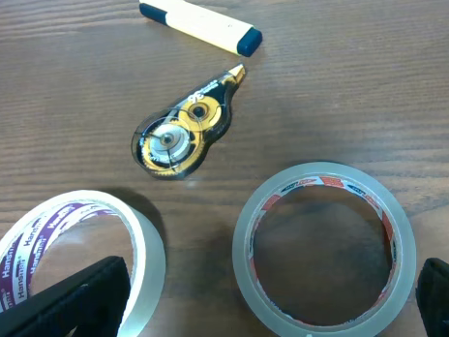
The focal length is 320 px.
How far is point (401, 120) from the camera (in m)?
0.20
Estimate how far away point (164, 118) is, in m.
0.21
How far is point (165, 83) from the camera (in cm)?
24.1
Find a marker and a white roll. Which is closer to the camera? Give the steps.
Marker: pixel (201, 20), depth ~ 25.0 cm
White roll: pixel (85, 203), depth ~ 18.1 cm
Depths: 18.1 < 25.0
Closer: white roll
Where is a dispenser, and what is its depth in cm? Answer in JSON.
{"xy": [183, 134], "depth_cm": 20.5}
